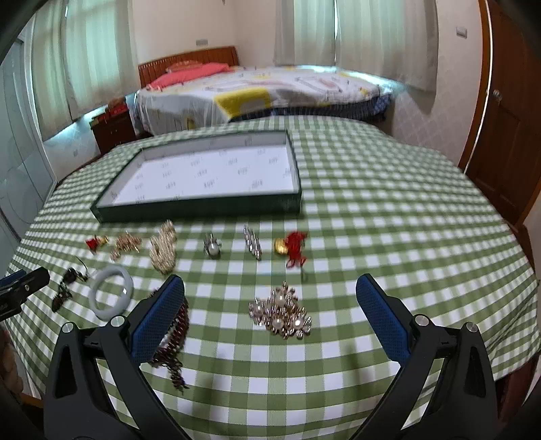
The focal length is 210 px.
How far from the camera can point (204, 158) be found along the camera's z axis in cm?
38.8

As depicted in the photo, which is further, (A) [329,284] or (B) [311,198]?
(B) [311,198]

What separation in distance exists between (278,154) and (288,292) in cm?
26.9

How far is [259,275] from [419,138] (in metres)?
1.761

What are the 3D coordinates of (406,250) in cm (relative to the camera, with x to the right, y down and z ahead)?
(16.1, 3.9, 20.6)

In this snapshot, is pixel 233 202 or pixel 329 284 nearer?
pixel 329 284

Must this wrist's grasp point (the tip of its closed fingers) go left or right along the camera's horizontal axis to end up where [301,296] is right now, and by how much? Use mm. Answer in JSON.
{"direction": "right", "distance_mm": 27}

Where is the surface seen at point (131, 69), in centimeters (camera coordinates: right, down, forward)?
(-155.8, -165.9, 148.2)

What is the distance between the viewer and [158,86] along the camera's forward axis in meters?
1.579

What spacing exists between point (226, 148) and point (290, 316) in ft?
1.149

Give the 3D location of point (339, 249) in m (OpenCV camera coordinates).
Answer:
(0.075, 0.035, 0.217)

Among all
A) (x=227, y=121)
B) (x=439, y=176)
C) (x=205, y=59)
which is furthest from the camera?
(x=205, y=59)

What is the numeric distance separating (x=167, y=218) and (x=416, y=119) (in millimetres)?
1781

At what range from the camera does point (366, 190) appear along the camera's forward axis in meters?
0.292

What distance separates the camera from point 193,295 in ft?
0.604

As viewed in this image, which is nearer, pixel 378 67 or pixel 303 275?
pixel 303 275

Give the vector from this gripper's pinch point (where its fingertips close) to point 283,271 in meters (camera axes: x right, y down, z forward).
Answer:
(0.012, 0.017, 0.073)

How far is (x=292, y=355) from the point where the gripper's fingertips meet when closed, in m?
0.077

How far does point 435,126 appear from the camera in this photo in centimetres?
110.7

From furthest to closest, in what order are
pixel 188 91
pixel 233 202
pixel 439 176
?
pixel 188 91 → pixel 439 176 → pixel 233 202

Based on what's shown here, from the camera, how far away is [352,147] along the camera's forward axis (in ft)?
1.319

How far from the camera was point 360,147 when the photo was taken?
40.3cm

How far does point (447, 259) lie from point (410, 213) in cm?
8.9

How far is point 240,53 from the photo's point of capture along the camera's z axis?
7.248 ft

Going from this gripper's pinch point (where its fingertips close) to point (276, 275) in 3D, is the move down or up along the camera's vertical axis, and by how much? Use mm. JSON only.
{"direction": "down", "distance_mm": 20}

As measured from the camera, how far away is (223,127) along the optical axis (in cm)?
55.5

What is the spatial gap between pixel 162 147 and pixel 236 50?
288.3cm
